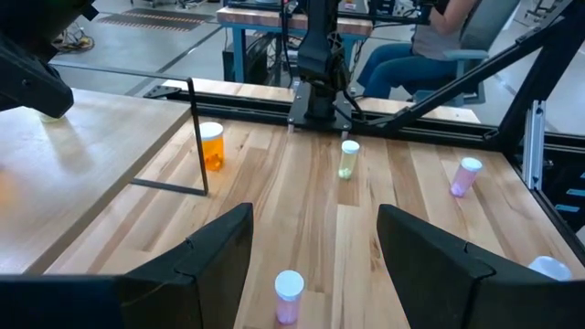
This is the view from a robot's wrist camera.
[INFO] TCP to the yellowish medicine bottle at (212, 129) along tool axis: 14 in
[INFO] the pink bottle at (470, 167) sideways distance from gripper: Right by 9 in
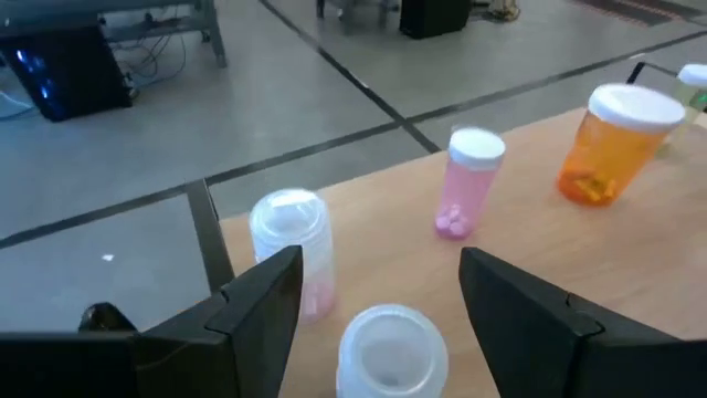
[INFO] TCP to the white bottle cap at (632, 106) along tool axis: 4 in
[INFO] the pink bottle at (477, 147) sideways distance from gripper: Right by 2 in
